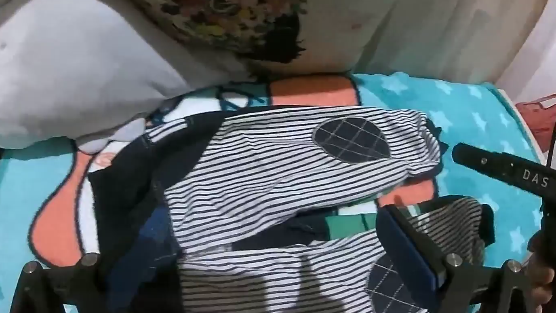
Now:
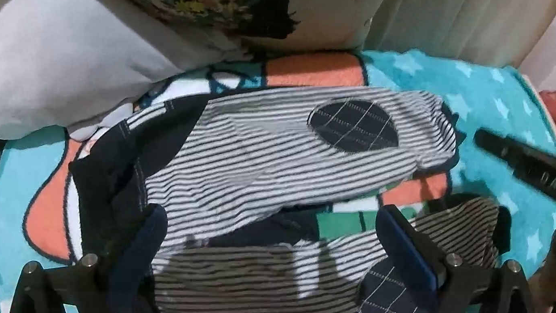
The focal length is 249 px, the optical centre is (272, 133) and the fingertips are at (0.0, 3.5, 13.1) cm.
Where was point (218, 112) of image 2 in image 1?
[233, 129]
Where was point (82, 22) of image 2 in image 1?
[103, 36]
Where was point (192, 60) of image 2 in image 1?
[203, 80]
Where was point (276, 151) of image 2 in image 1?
[288, 163]
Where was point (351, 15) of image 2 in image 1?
[347, 43]
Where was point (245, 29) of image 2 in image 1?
[257, 53]
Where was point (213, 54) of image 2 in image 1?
[222, 75]
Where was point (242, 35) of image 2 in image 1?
[251, 59]
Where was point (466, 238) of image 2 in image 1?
[454, 233]
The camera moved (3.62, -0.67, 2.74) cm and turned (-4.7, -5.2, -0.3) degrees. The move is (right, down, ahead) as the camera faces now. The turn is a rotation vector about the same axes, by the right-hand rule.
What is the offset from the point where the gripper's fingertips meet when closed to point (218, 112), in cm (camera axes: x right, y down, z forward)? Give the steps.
Match in image 1: (233, 129)
Lens distortion: small
Corrected for the turn = (233, 129) rotated by (4.7, 5.2, 0.3) degrees = (256, 108)
Shift in x = 256 − 218 = 38 px
Pixels from centre = 256 − 272 = -16 px
Depth = (focal length × move right − pixels from centre × move ahead) / shift = (249 × 3.62 − (-16) × 2.74) / 38 = (901.38 − (-43.84)) / 38 = 945.22 / 38 = 24.9 cm
Right of the camera = (x − centre x) × depth / focal length = (218 − 272) × 24.9 / 249 = -5.4 cm
Down from the camera = (y − centre y) × depth / focal length = (112 − 133) × 24.9 / 249 = -2.1 cm
Offset = (right, down, depth) − fingertips = (-5.4, -2.1, 24.9) − (0.0, 3.5, 13.1) = (-5.4, -5.6, 11.8) cm
Is that point where the fingertips would close? no
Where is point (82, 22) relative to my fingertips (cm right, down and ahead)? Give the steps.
Match in image 1: (103, 36)
Lens distortion: too large to triangulate
Estimated depth ≈ 17.0 cm
Right of the camera ≈ -18.3 cm
Down from the camera ≈ -10.7 cm
Offset = (right, down, depth) − fingertips = (-18.3, -10.7, 17.0) − (0.0, 3.5, 13.1) = (-18.3, -14.2, 3.9) cm
Is that point where the fingertips would close? no
